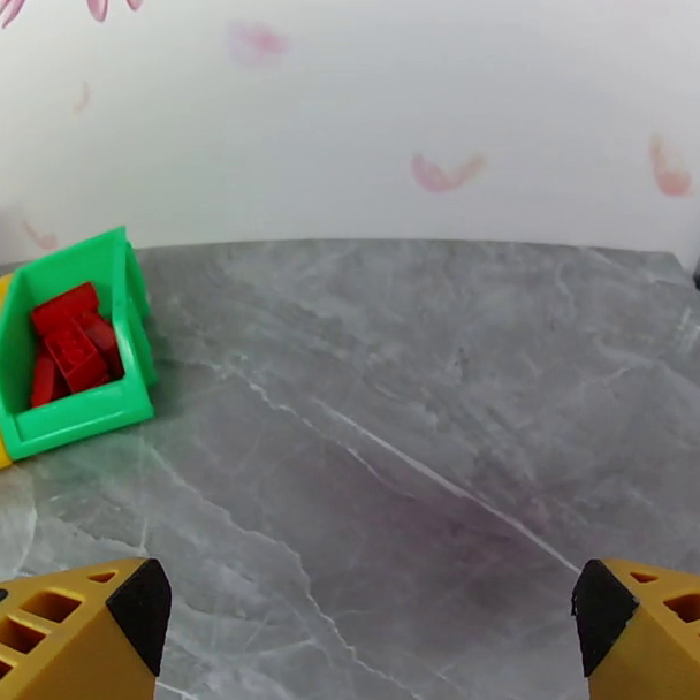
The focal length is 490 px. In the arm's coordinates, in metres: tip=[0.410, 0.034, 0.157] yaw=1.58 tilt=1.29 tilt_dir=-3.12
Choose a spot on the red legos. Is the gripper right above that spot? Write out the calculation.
Red legos: at (68, 340)
Where the gripper would land: (388, 682)
Error right in the image ≈ -0.236 m
Error up in the image ≈ 0.206 m
Image right, in the arm's axes = (cos(yaw), sin(yaw)) = (cos(1.58), sin(1.58)) = (-0.009, 1.000)
Image up, in the arm's axes = (-sin(yaw), cos(yaw)) = (-1.000, -0.009)
Move = error right × image right + error up × image up = -0.236 × (-0.009, 1.000) + 0.206 × (-1.000, -0.009) = (-0.204, -0.238) m
New position = tip + move = (0.410, 0.034) + (-0.204, -0.238) = (0.206, -0.204) m
Distance to move = √((-0.204)² + (-0.238)²) = 0.313 m
Lined up (within 0.02 m)? 0.313 ≥ 0.02, so no
